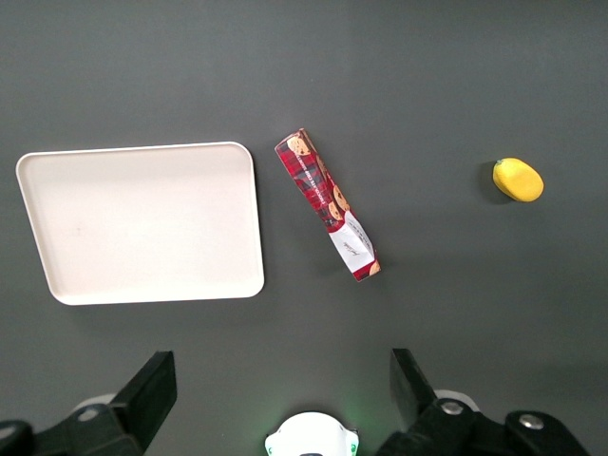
Question: For alignment with the box at pixel [328, 204], is a left correction of the hand required?
Answer: No

Question: What is the depth value of the box at pixel [328, 204], in cm?
Answer: 50.5 centimeters

Question: In this wrist-cam shot, should you move up or down to point straight at the box at pixel [328, 204]?
Answer: Up

